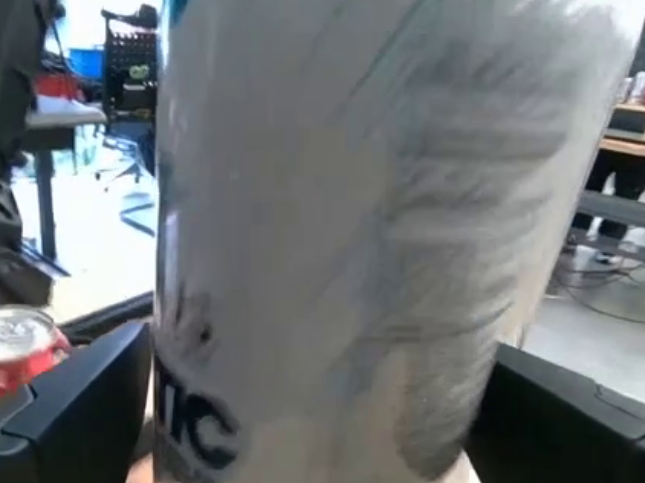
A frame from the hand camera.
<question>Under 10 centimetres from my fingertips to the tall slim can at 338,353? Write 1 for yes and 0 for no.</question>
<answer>1</answer>
